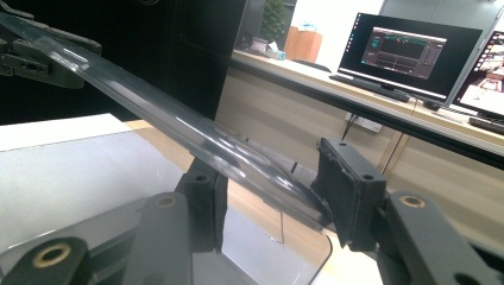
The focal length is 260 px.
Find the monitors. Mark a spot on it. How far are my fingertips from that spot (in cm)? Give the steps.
Where the fingertips would meet: at (271, 157), depth ≈ 11.2 cm
Monitors: at (408, 54), depth ≈ 138.9 cm
Ahead = object depth − fingertip depth = 138.9 − 11.2 = 127.7 cm
Right of the fingertips ≈ 84.1 cm
Down from the fingertips ≈ -48.4 cm
Total distance = √(ahead² + right² + down²) = √(127.7² + 84.1² + (-48.4)²) = 160.4 cm
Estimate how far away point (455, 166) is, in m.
1.11
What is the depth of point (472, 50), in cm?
123.1
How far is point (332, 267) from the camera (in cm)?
32.7
